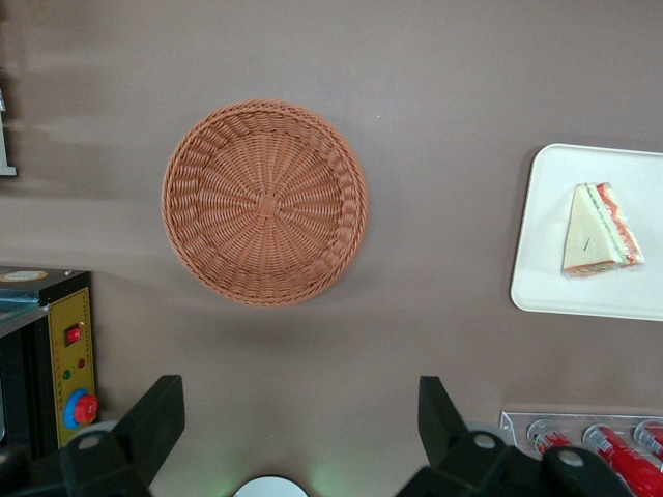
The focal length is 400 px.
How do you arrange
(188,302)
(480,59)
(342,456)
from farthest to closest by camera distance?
(342,456) → (188,302) → (480,59)

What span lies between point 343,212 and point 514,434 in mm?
494

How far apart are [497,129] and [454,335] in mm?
334

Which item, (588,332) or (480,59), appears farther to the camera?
(588,332)

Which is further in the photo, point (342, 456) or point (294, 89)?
point (342, 456)

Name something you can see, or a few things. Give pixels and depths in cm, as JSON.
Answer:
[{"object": "tray", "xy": [549, 260], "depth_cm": 64.3}, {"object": "sandwich", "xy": [600, 230], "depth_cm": 56.3}, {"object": "basket", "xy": [264, 202], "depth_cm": 61.0}]

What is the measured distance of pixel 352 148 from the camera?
0.61 metres

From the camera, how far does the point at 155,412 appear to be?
125 mm

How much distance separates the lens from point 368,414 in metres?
0.69

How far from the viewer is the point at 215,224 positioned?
61.6 cm

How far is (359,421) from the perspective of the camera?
0.70m

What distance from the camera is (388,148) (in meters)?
0.61

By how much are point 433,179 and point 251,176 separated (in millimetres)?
278

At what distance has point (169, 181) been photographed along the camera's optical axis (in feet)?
1.84

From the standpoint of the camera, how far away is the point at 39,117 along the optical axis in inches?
23.41

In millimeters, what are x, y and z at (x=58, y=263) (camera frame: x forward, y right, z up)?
(638, -441, -15)

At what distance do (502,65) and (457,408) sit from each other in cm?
55.7

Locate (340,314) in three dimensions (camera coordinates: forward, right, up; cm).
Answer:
(65.9, 1.0, -9.9)
